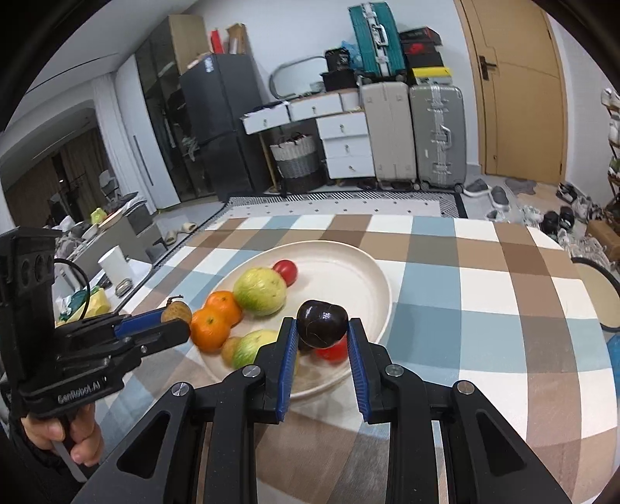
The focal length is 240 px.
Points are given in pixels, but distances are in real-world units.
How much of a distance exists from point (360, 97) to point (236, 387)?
1.706 metres

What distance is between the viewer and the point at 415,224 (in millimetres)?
327

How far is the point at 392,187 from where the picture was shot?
1.549 meters

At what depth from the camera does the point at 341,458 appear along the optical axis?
0.405ft

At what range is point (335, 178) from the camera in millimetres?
1767

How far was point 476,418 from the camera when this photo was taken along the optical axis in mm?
52

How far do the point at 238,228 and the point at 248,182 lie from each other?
5.679ft

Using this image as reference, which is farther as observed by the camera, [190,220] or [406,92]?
[190,220]

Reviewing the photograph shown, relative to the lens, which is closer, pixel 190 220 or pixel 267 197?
pixel 267 197

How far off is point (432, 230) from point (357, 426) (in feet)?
0.872

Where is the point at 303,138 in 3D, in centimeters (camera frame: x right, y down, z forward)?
(-13.2, -95.7, 157.0)

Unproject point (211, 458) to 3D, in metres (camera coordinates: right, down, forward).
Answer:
(-0.027, 0.047, 0.040)

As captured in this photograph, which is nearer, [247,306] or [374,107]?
[247,306]

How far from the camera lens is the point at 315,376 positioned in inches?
6.94

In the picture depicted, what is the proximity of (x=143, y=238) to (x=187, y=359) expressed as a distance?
1.703 meters

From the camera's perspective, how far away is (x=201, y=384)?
7.48 inches

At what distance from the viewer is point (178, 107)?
168.7 cm

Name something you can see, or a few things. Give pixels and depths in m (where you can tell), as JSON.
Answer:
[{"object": "dark purple fruit", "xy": [322, 322], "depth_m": 0.114}, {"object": "white cup", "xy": [114, 264]}]
